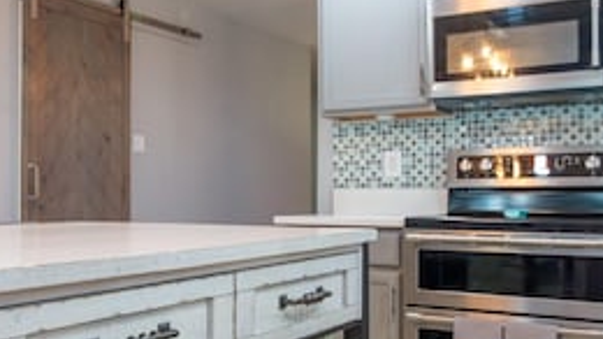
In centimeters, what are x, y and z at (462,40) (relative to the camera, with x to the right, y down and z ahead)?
(66, -54, 335)

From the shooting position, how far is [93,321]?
1.06 m

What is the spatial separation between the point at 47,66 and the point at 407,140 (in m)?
2.14

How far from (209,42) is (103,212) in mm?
1817

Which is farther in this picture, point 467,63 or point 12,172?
point 12,172

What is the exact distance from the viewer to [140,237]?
1511mm

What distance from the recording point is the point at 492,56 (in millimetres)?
3309

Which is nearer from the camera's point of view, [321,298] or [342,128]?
[321,298]

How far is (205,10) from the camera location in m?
5.88

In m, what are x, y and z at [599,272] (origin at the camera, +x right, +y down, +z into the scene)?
(1.02, 0.37, 2.81)

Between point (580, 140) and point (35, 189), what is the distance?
286 cm

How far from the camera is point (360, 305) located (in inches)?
76.9

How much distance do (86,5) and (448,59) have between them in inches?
95.5

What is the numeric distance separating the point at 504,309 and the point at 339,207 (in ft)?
3.92

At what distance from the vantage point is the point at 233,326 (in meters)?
1.39

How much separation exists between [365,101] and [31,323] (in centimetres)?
276

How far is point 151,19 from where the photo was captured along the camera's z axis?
526 cm

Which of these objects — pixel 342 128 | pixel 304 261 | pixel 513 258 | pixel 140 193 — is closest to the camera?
pixel 304 261

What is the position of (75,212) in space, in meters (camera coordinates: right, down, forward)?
(-1.42, 0.27, 4.58)

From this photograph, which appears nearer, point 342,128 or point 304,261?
point 304,261

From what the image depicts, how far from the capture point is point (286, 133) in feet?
23.5

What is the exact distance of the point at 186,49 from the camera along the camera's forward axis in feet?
18.7

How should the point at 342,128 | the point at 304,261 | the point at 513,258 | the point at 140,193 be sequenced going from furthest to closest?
the point at 140,193 → the point at 342,128 → the point at 513,258 → the point at 304,261
